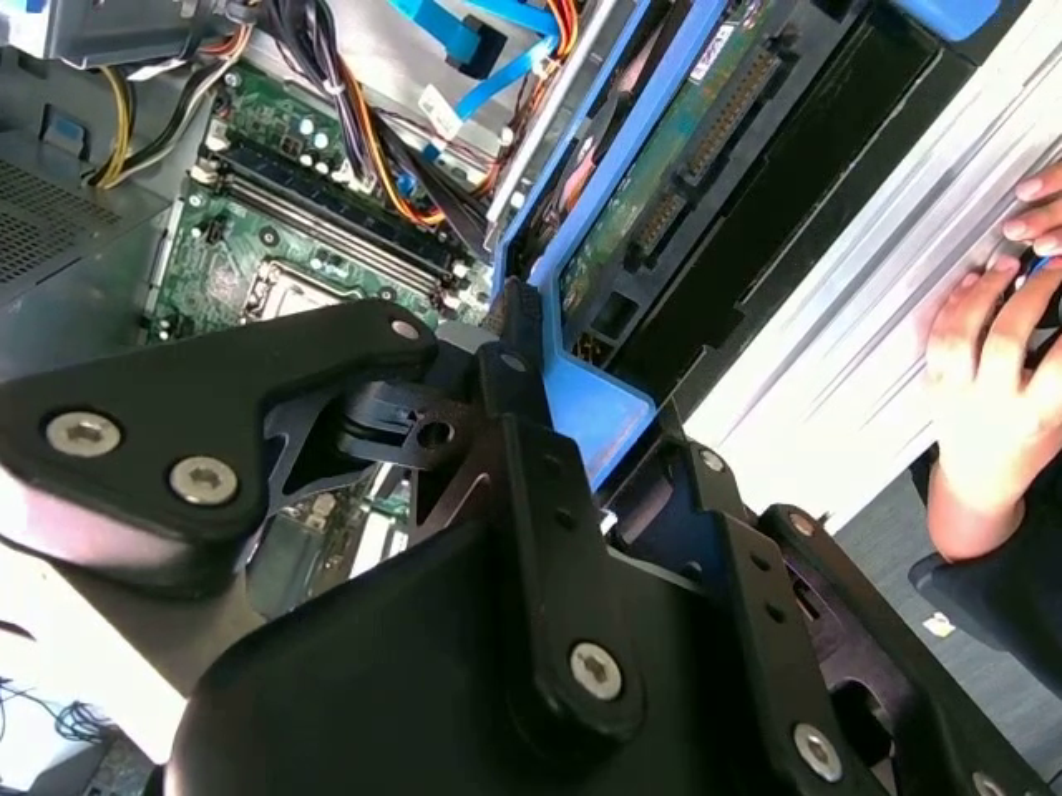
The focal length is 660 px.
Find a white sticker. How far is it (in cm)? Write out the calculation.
Location: (433, 103)
Endpoints: (423, 91), (456, 135)
Apparent size = sqrt((456 - 423)**2 + (135 - 91)**2) = 55 px
Physical size ~ 2.6 cm
Distance = focal length * physical size / apparent size = 660 * 2.6 / 55 = 31.2 cm
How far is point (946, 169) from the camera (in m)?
0.377
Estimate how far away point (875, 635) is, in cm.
9.8
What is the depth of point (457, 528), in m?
0.086
